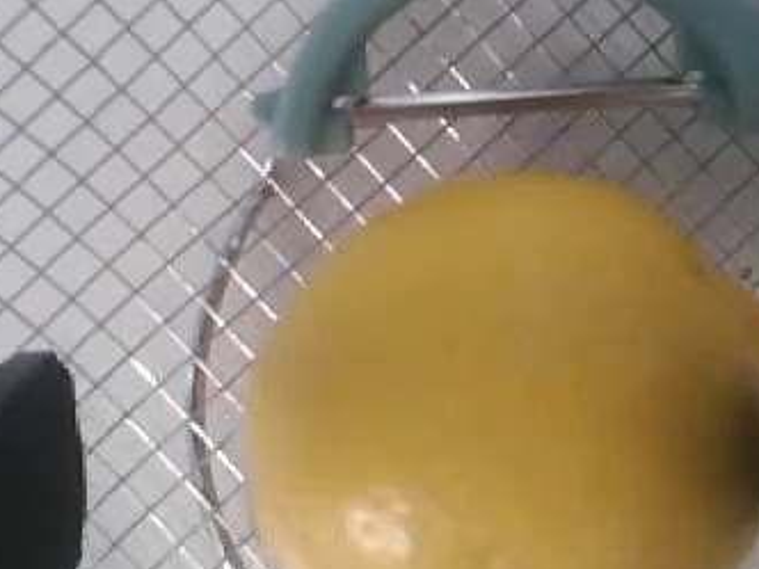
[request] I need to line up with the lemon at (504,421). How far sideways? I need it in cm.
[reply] right 0.7
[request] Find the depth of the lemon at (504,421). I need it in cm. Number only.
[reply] 11.0
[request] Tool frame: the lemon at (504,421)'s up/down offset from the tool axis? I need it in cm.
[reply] up 0.7
